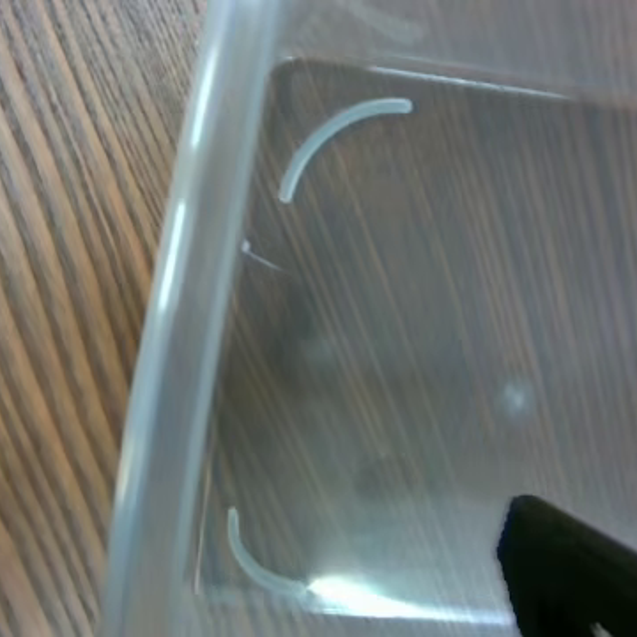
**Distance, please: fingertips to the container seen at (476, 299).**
0.099m

